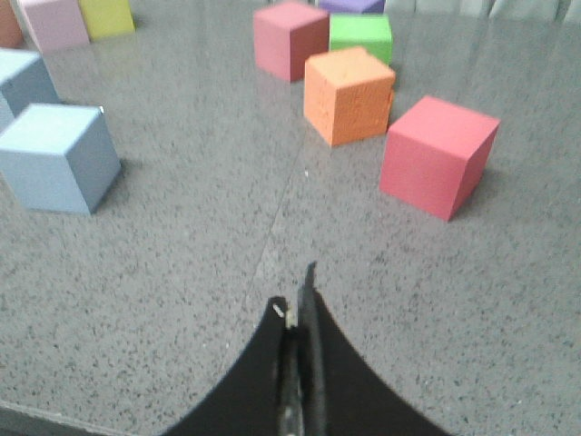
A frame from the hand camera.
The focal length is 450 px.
pixel [382, 81] depth (from camera): 0.39 m
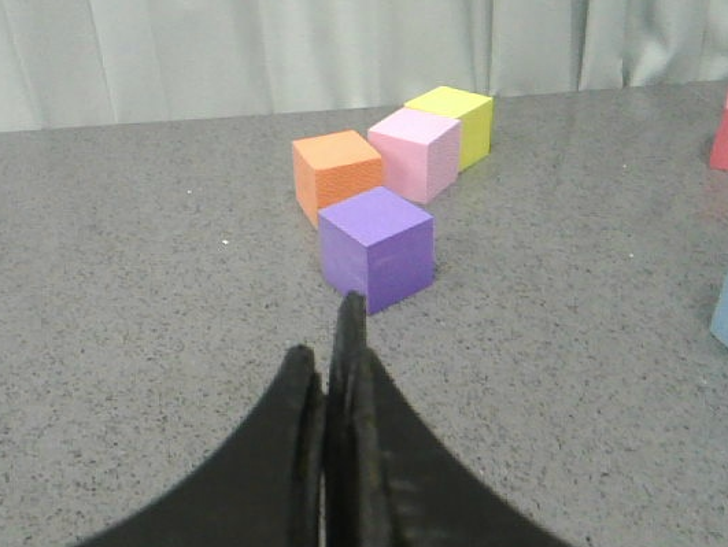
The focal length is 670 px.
pixel [368, 55] depth (from camera): 0.76 m
